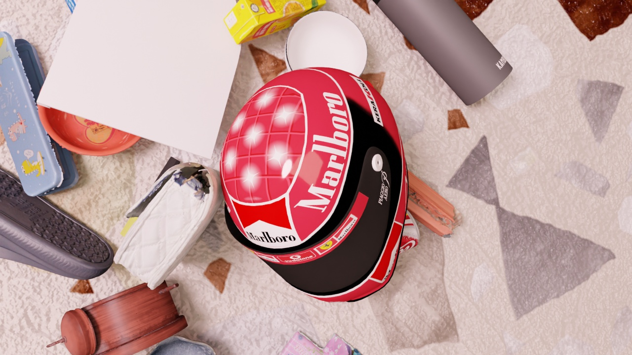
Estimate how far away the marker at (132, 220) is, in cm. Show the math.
Edges: (176, 158), (120, 232)
True size parallel to the image plane ≈ 12.5 cm
Size in pixels = √((176 - 120)² + (232 - 158)²) = 93 px
Focal length ≈ 450 px
Depth = focal length · true size / size in pixels = 450 · 12.5 / 93 = 60.5 cm
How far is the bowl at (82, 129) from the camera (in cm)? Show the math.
Edges: (37, 105), (140, 139)
True size parallel to the image plane ≈ 14.0 cm
Size in pixels = √((140 - 37)² + (139 - 105)²) = 108 px
Depth = focal length · true size / size in pixels = 450 · 14.0 / 108 = 58.3 cm
